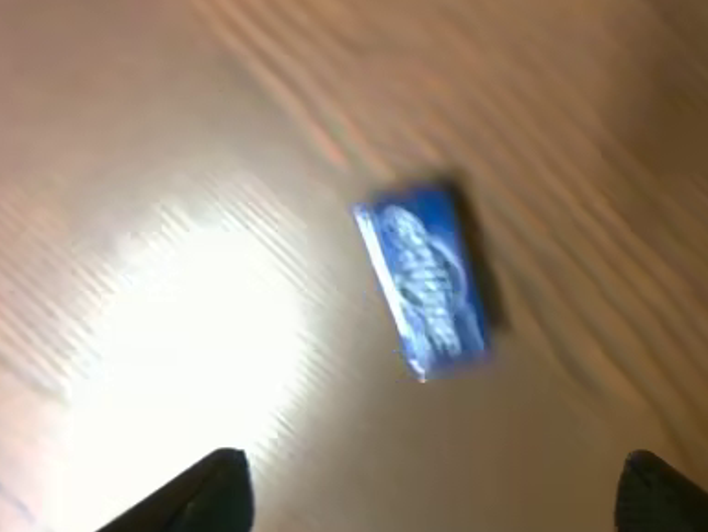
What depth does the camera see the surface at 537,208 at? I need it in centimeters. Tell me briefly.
The camera is separated from the surface at 537,208 by 26.4 cm.

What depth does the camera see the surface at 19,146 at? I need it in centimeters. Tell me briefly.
Seen from the camera, the surface at 19,146 lies at a depth of 29.8 cm.

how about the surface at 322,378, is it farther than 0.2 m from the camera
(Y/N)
Y

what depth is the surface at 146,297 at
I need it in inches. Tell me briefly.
The camera sees the surface at 146,297 at a depth of 11.9 in.

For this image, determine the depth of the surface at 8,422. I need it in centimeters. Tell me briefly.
The surface at 8,422 has a depth from the camera of 32.9 cm.

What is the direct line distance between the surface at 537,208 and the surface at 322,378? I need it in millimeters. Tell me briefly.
The surface at 537,208 and the surface at 322,378 are 131 mm apart.

